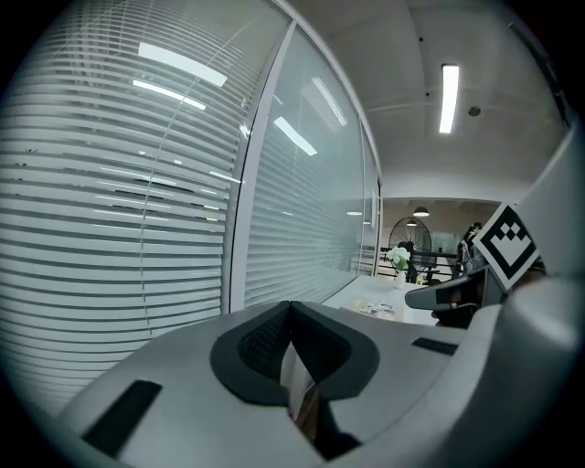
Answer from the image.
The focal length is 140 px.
<question>For this photo, is the surface at (315, 146) or the surface at (384, 171) closer to the camera?</question>
<answer>The surface at (315, 146), I think.</answer>
<question>Camera-to-surface at (356, 244) range, in inches?</question>
<answer>About 37.2 inches from the camera.</answer>
<question>Can you estimate how far the surface at (210, 125) is from the surface at (248, 183), in inches?</question>
<answer>My estimate is 5.3 inches.</answer>
<question>Any idea how far the surface at (316, 197) is from the surface at (356, 244), in inches?</question>
<answer>Roughly 24.7 inches.</answer>
